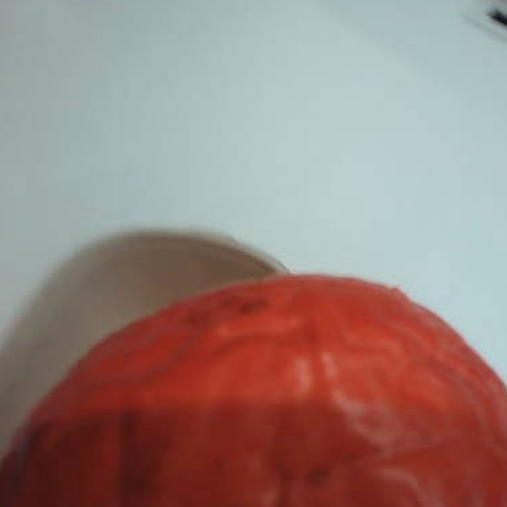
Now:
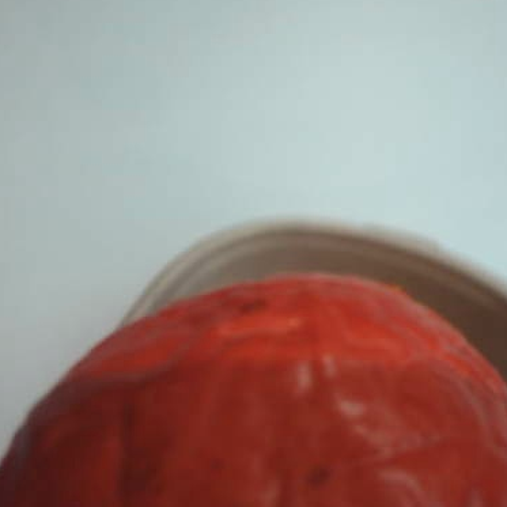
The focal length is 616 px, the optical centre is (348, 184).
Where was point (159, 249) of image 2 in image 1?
[57, 251]
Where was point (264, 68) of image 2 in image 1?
[141, 111]
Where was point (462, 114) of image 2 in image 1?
[288, 137]
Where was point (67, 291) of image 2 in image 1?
out of view
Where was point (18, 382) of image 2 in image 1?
out of view
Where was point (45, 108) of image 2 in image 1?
out of view
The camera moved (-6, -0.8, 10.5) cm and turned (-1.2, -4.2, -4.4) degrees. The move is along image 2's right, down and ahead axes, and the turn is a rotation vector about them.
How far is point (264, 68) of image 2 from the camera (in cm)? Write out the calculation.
Same point in image 1: (141, 111)
Lens distortion: small
With the camera's turn undone = (141, 111) rotated by (1.2, 4.2, 4.4) degrees = (196, 86)
Shift in x = 196 − 264 = -68 px
Pixels from centre = 196 − 348 = -152 px
Depth = (focal length × move right − pixels from centre × move ahead) ÷ shift = (616 × (-6) − (-152) × 10.5) ÷ (-68) = (-3696 − (-1596)) ÷ (-68) = -2100 ÷ (-68) = 30.9 cm
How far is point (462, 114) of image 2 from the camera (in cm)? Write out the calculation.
Same point in image 1: (288, 137)
Lens distortion: small
With the camera's turn undone = (288, 137) rotated by (1.2, 4.2, 4.4) degrees = (337, 122)
Shift in x = 337 − 462 = -125 px
Pixels from centre = 337 − 348 = -11 px
Depth = (focal length × move right − pixels from centre × move ahead) ÷ shift = (616 × (-6) − (-11) × 10.5) ÷ (-125) = (-3696 − (-115.5)) ÷ (-125) = -3580.5 ÷ (-125) = 28.6 cm
